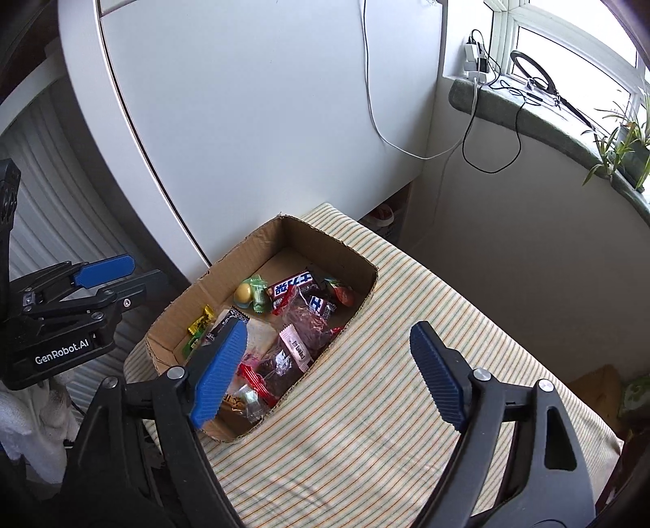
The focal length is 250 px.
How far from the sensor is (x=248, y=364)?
0.774ft

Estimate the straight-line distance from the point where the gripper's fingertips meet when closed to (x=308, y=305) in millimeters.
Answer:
133

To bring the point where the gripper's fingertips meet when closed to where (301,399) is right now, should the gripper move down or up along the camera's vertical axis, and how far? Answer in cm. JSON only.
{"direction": "down", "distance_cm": 12.6}

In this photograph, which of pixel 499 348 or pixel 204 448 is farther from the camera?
pixel 499 348

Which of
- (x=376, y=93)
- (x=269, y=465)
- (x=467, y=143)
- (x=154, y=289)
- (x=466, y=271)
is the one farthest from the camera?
(x=466, y=271)

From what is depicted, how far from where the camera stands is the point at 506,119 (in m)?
0.38

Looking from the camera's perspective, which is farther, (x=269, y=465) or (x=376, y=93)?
(x=376, y=93)

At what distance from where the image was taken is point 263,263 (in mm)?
361

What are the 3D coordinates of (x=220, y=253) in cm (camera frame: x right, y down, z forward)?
(-15.8, -0.4, 34.9)

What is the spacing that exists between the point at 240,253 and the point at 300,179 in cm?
15.3

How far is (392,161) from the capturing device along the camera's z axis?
0.54m

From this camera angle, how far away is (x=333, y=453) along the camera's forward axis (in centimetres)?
20.7

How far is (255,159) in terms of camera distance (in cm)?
30.0

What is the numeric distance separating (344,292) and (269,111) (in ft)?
0.80

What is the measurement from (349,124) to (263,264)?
0.27 m

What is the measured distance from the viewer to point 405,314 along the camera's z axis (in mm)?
307

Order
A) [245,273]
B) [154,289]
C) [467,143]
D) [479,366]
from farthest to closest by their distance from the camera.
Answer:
[467,143], [245,273], [479,366], [154,289]

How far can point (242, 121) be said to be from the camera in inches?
9.98

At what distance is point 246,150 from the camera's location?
0.929 ft

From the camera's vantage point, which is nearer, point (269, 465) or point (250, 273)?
point (269, 465)

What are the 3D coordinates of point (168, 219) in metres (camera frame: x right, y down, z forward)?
(-0.186, -0.043, 0.250)

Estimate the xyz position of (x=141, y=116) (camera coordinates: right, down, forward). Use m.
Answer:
(-0.178, -0.135, 0.162)

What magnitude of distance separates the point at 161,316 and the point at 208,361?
231 millimetres

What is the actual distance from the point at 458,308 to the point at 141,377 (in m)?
0.47

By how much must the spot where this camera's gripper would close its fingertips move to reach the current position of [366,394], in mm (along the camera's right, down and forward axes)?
(44, 120, 121)

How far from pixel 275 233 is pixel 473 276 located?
0.66 m

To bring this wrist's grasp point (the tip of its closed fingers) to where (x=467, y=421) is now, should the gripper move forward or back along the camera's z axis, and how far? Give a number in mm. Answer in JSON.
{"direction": "back", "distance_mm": 74}
